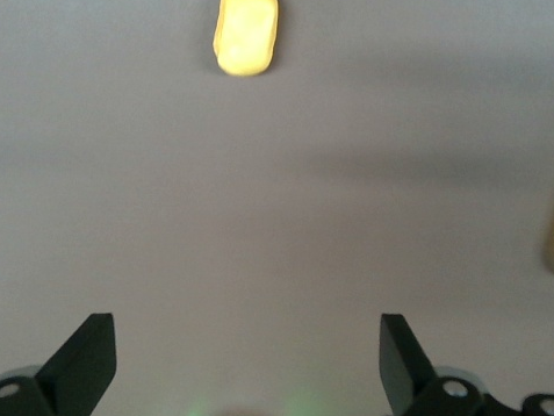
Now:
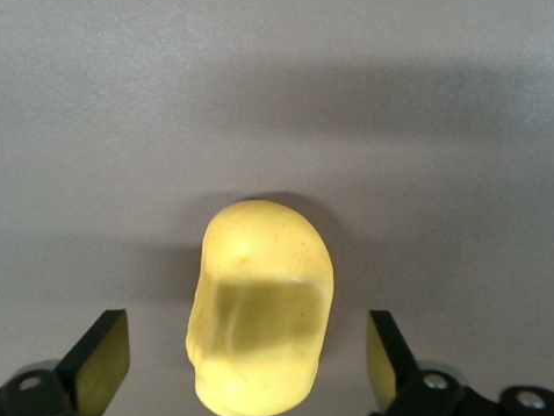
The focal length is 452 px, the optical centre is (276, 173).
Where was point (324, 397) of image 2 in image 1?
[288, 94]
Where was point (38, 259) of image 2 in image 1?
[154, 23]
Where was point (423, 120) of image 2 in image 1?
out of view
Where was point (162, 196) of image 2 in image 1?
out of view
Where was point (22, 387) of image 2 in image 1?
on the gripper
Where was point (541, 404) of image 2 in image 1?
on the gripper
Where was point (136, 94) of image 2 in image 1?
out of view
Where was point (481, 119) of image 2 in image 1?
out of view
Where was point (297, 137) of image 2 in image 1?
out of view
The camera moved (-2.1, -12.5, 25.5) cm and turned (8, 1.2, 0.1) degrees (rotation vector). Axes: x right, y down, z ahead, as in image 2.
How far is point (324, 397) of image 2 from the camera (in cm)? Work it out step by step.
Match in image 1: (288, 94)
Lens distortion: small
Corrected for the turn = (288, 94) rotated by (-8, -1.2, -0.1) degrees = (278, 158)
Parallax in y = 158 − 397 = -239 px
Pixels from centre = 158 − 173 = -15 px
Depth = (focal length × move down − pixels from centre × move ahead) ÷ parallax = (452 × (-12.5) − (-15) × 25.5) ÷ (-239) = (-5650 − (-382.5)) ÷ (-239) = -5267.5 ÷ (-239) = 22.0 cm
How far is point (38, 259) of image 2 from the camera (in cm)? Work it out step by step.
Match in image 1: (154, 23)
Lens distortion: small
Corrected for the turn = (154, 23) rotated by (-8, -1.2, -0.1) degrees = (148, 90)
Parallax in y = 90 − 259 = -169 px
Pixels from centre = 90 − 173 = -83 px
Depth = (focal length × move down − pixels from centre × move ahead) ÷ parallax = (452 × (-12.5) − (-83) × 25.5) ÷ (-169) = (-5650 − (-2116.5)) ÷ (-169) = -3533.5 ÷ (-169) = 20.9 cm
